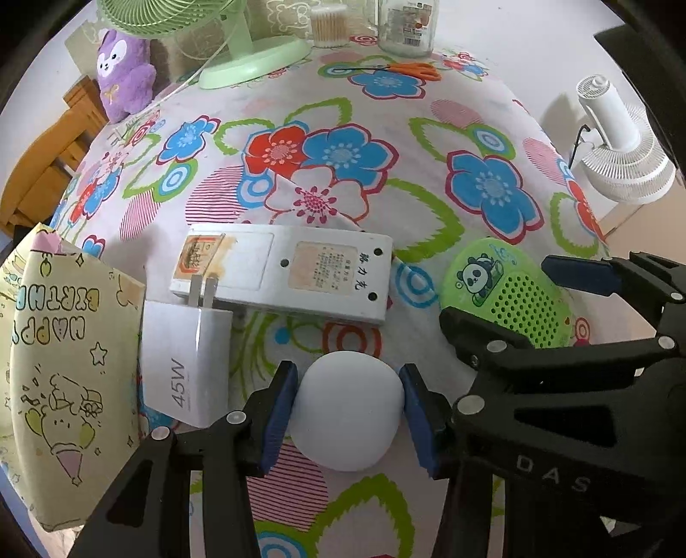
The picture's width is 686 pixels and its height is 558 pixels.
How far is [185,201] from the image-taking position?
168 mm

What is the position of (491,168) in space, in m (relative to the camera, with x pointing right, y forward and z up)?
(0.115, 0.166, 0.104)

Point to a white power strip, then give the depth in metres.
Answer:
(283, 271), 0.124 metres

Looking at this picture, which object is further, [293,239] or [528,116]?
[528,116]

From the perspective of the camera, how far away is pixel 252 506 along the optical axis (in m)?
0.10

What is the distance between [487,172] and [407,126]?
0.250 ft

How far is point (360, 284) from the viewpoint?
0.12m

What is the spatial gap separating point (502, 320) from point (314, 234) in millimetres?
109

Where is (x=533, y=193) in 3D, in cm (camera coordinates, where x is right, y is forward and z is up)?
(14.9, 15.8, 8.5)

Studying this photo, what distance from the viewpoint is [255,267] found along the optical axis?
12.5cm

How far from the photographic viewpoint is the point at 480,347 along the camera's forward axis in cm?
8.8

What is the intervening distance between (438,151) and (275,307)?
0.17 metres

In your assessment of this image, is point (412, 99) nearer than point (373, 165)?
No

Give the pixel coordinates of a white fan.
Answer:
[617, 142]

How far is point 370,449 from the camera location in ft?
0.32

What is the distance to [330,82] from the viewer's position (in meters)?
0.21

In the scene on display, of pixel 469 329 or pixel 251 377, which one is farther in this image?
pixel 251 377

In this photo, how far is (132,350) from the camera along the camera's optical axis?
127 mm

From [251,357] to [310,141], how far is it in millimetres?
164
